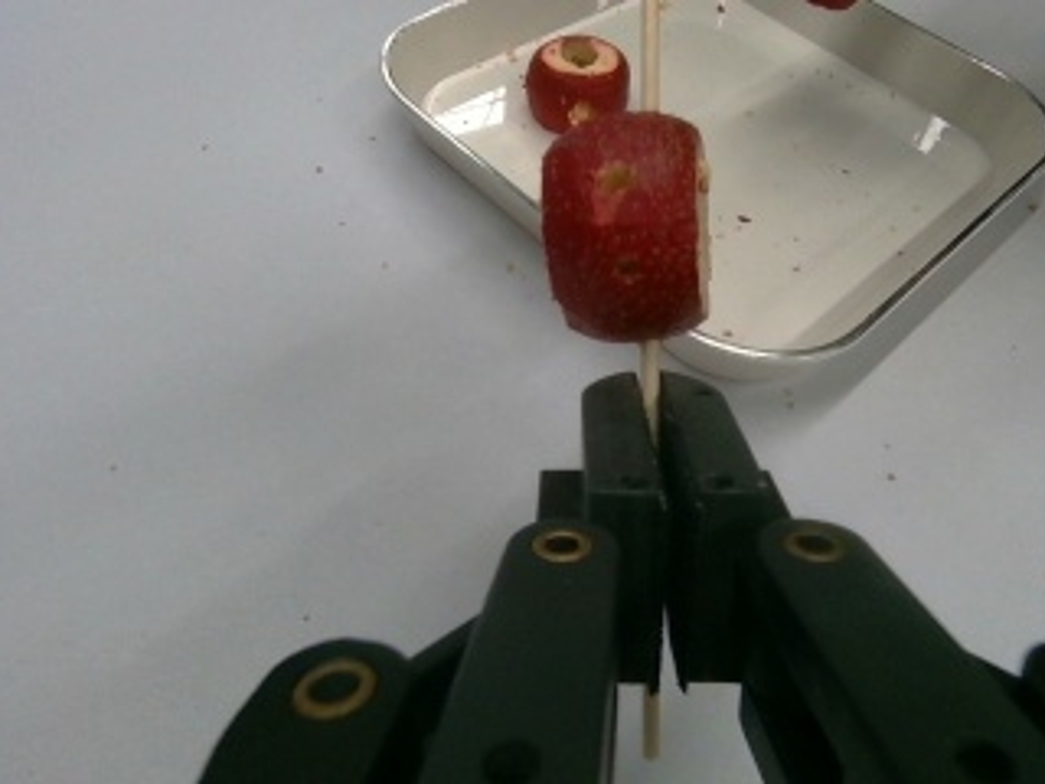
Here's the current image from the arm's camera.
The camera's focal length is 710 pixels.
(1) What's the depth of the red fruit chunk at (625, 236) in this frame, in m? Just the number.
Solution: 0.075
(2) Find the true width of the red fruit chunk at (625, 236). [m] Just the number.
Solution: 0.018
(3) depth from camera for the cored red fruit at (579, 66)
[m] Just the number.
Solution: 0.201
